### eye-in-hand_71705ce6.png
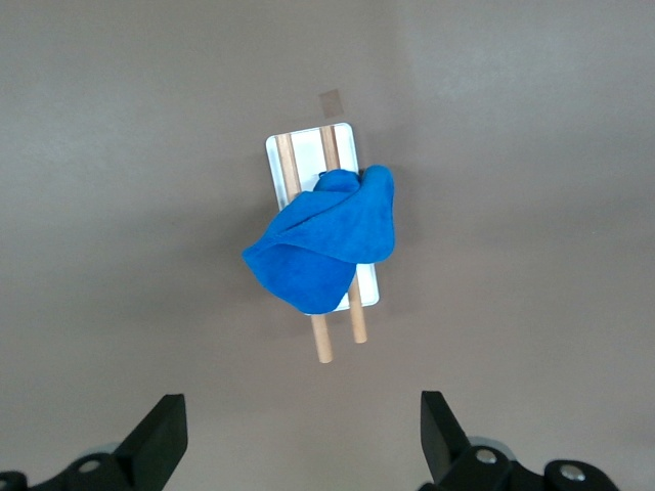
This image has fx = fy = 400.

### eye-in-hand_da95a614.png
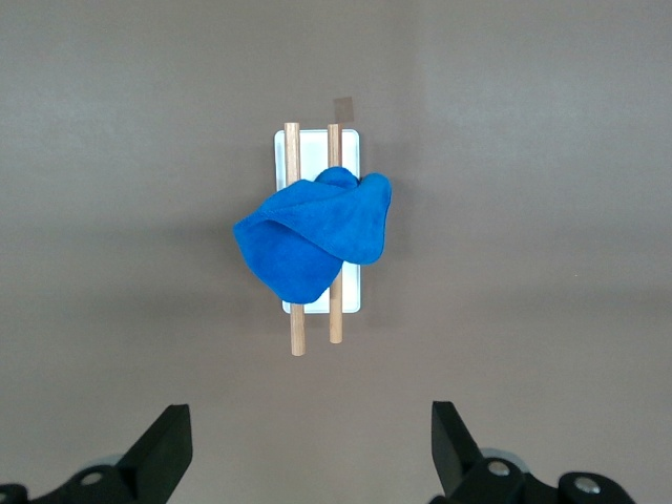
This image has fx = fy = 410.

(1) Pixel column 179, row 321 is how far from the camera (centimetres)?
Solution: 56.5 centimeters
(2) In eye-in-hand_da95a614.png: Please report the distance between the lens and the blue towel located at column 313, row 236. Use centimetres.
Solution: 36.3 centimeters
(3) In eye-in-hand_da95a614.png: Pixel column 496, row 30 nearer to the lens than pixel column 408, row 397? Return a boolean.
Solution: true
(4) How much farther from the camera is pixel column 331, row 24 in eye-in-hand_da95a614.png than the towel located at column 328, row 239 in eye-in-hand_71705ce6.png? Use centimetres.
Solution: 14.4 centimeters
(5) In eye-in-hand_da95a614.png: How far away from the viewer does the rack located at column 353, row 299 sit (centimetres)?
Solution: 55.0 centimeters
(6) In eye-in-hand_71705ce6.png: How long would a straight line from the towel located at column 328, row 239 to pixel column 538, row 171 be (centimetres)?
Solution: 32.5 centimeters
